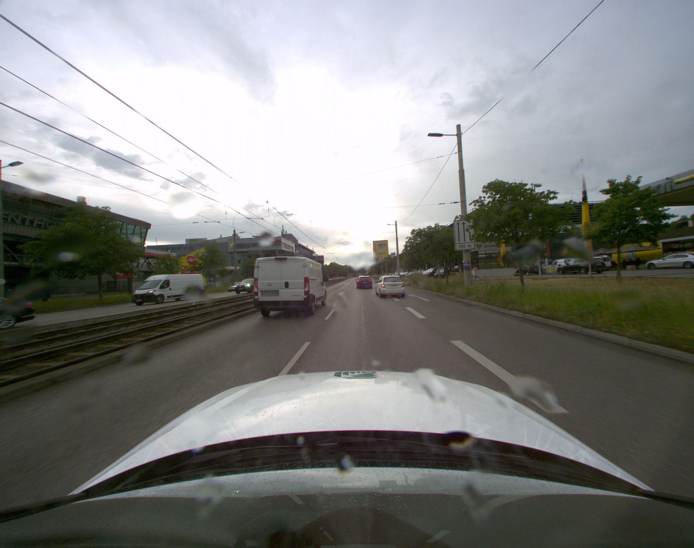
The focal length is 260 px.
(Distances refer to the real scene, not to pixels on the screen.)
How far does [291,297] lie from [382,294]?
8.60 metres

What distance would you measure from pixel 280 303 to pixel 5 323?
1131cm

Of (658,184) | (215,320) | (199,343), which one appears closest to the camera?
(199,343)

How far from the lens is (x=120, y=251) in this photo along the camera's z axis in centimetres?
2543

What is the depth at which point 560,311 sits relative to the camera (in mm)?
7530

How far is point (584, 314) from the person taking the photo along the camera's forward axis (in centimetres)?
685

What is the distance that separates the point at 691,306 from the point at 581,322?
1821 millimetres

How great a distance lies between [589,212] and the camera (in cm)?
1760

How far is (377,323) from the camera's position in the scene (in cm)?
795

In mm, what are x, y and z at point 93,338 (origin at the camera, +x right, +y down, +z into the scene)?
(-7336, 1846, 7371)

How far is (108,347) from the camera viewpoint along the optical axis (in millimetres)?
6621

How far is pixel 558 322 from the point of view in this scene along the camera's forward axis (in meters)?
7.07

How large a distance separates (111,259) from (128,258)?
204 inches

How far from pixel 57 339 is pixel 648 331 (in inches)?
571

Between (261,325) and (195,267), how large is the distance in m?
43.6

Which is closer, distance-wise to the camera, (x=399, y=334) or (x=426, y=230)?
(x=399, y=334)

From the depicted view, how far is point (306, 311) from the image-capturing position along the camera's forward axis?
345 inches

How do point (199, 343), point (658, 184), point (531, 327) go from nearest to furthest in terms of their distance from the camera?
1. point (199, 343)
2. point (531, 327)
3. point (658, 184)

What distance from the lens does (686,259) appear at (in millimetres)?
24635

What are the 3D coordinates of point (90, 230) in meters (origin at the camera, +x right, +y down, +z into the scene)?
(-26.06, -4.14, 25.90)

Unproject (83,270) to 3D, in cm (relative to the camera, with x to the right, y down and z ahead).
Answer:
(-2487, -14, 2404)

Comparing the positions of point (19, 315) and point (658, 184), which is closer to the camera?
point (19, 315)
